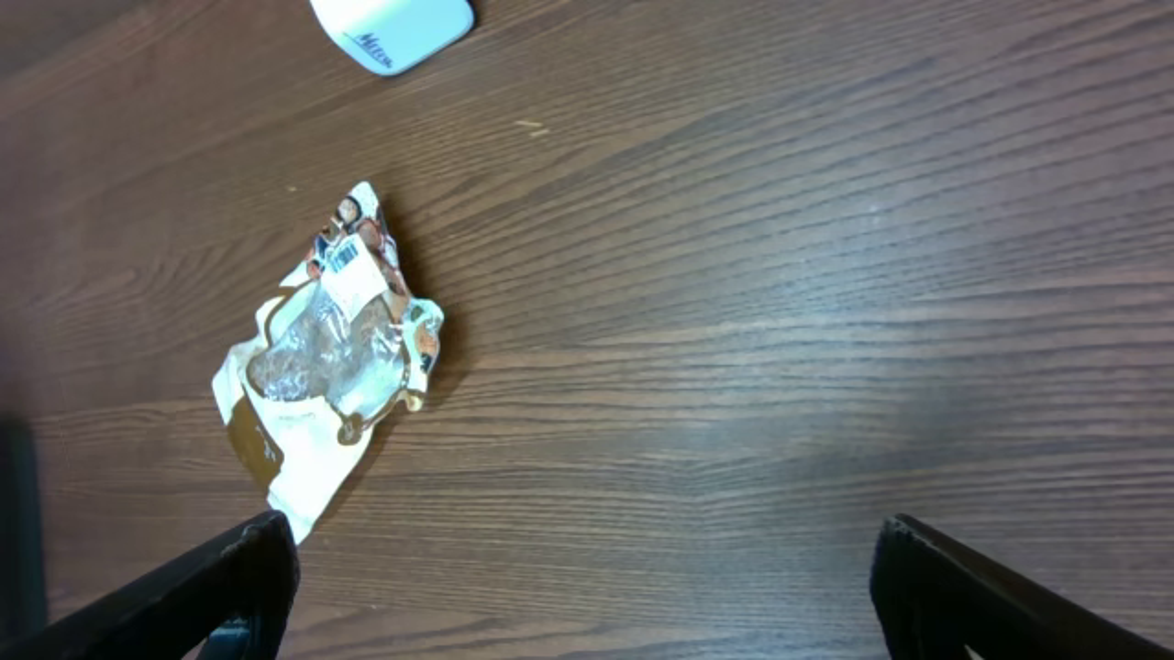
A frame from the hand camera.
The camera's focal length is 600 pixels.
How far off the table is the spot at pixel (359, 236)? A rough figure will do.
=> It's 3 centimeters up.
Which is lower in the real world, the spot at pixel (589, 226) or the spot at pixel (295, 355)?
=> The spot at pixel (589, 226) is lower.
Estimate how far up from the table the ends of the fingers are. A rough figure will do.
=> The drop is 24 centimeters.
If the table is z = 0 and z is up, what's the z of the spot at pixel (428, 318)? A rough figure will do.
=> It's 3 centimeters up.
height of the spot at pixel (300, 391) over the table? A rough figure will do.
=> It's 3 centimeters up.
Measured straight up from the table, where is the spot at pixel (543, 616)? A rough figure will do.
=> It's 0 centimeters up.
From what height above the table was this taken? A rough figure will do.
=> The camera is at 33 centimeters.
